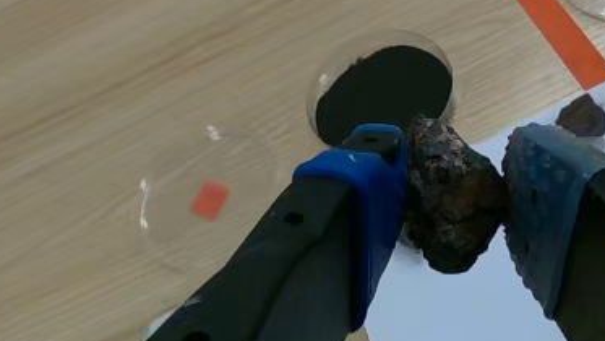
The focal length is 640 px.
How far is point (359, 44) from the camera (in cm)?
40.1
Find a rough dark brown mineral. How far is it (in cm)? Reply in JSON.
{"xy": [451, 190], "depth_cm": 14.1}
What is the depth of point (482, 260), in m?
0.313
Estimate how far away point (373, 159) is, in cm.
12.4
